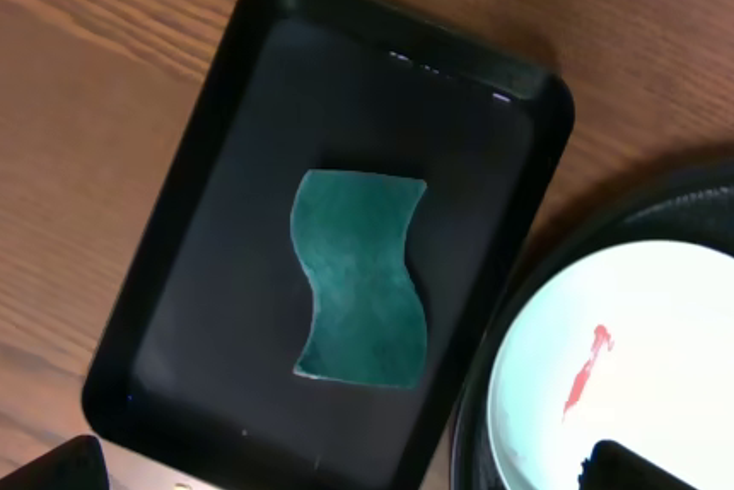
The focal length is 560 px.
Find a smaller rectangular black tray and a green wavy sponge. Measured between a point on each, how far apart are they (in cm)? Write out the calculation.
Smaller rectangular black tray: at (205, 168), depth ≈ 32.8 cm
Green wavy sponge: at (359, 280), depth ≈ 30.0 cm
Gap in the image plane ≈ 11.2 cm
Depth gap = 32.8 − 30.0 = 2.8 cm
Straight-line distance = √(gap in the image plane² + depth gap²) = √(11.2² + 2.8²) = 11.5 cm
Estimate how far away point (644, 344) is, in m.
0.32
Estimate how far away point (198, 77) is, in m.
0.33
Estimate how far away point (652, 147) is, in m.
0.33
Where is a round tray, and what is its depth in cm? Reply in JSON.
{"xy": [651, 195], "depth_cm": 30.9}
